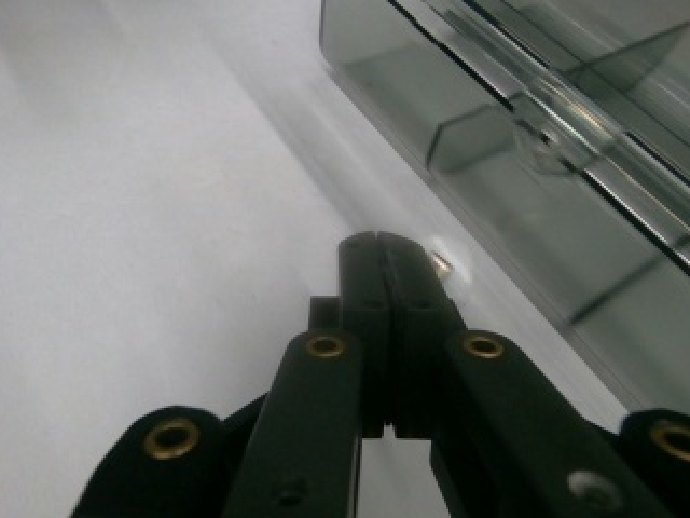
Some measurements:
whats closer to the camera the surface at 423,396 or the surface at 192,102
The surface at 423,396
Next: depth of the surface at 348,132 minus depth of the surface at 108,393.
~52 mm
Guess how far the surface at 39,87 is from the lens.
~153 mm
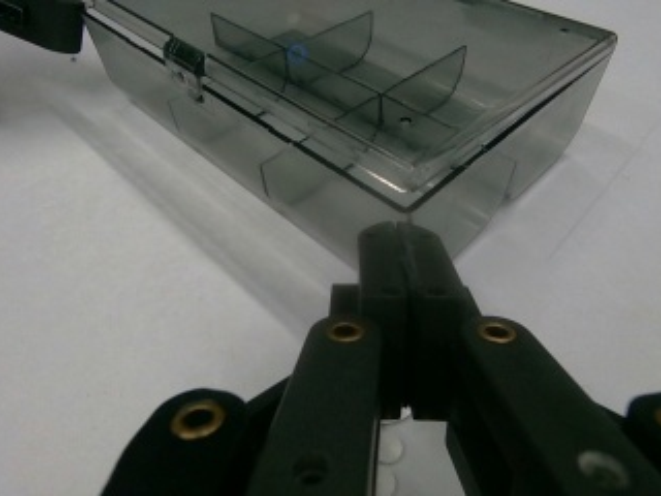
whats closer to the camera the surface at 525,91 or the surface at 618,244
The surface at 525,91
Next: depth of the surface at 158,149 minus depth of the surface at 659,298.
~65 mm
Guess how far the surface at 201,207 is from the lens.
~177 mm
